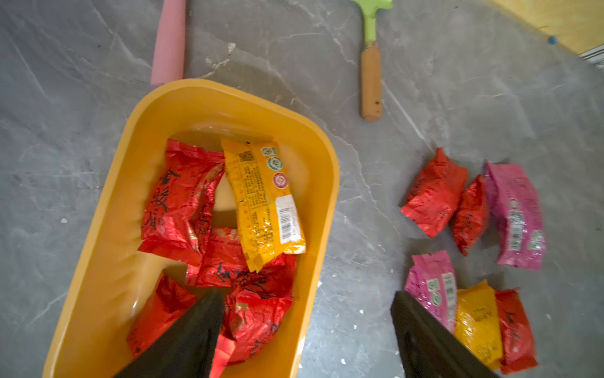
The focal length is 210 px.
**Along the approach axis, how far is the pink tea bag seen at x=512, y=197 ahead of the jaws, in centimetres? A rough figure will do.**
18 cm

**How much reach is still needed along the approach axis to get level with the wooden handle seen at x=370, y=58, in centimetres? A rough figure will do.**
23 cm

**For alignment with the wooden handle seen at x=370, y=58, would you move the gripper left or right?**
right

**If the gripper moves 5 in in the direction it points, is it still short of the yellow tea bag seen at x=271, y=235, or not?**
no

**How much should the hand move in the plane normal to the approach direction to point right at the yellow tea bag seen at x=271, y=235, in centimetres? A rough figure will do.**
left 3 cm / down 3 cm

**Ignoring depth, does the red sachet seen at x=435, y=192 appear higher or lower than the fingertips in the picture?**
higher

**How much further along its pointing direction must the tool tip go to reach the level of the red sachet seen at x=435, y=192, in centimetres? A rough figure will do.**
16 cm

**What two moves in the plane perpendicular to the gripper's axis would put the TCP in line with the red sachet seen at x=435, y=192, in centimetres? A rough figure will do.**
right 16 cm / down 4 cm

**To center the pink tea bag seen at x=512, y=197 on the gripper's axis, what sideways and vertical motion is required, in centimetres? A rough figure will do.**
right 28 cm / down 6 cm

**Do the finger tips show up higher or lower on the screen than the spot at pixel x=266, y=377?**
higher

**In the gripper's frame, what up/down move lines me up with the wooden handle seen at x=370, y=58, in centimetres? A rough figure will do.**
up 10 cm

